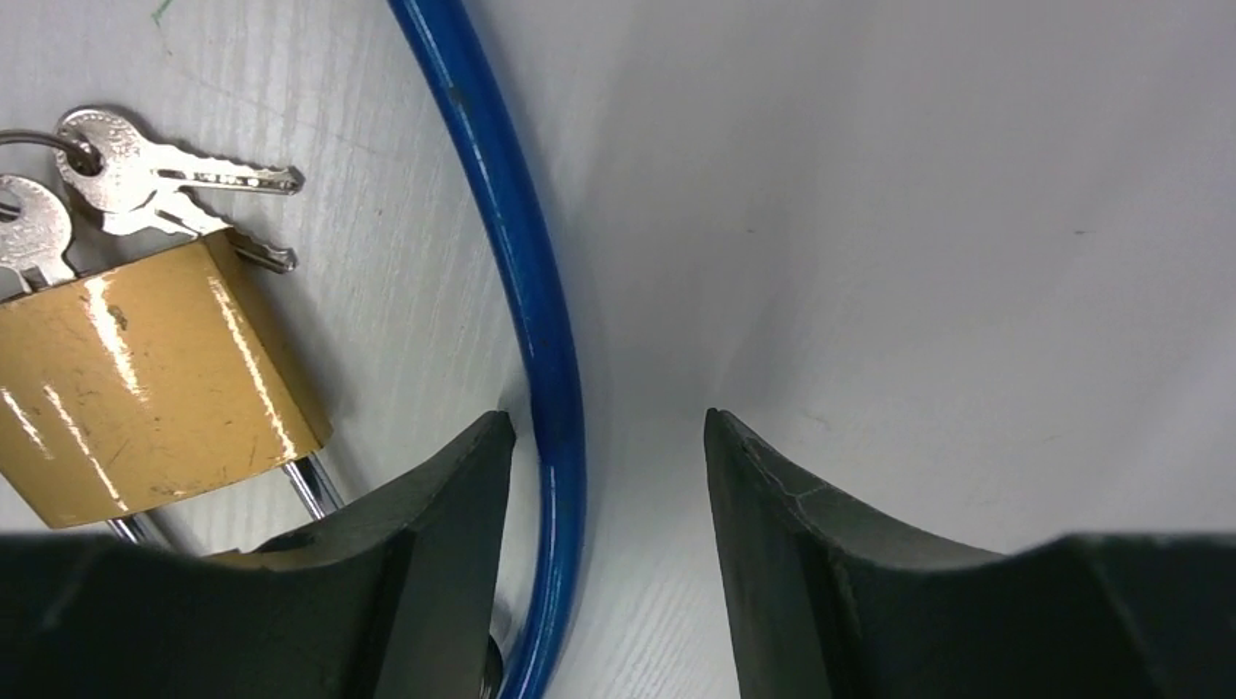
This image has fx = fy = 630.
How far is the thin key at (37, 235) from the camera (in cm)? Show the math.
Physical span ≈ 2.1 cm
Opposite edges: (37, 182), (37, 287)
Span in the image = 287 - 182 = 105 px
Distance from the camera = focal length · physical span / span in the image = 630 · 2.1 / 105 = 12.6 cm
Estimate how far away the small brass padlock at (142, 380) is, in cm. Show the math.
Physical span ≈ 5.1 cm
Opposite edges: (106, 271), (182, 498)
Span in the image = √((182 - 106)² + (498 - 271)²) = 239 px
Distance from the camera = focal length · physical span / span in the image = 630 · 5.1 / 239 = 13.4 cm
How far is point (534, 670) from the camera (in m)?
0.178
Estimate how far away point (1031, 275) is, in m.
0.148
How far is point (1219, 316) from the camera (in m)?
0.157
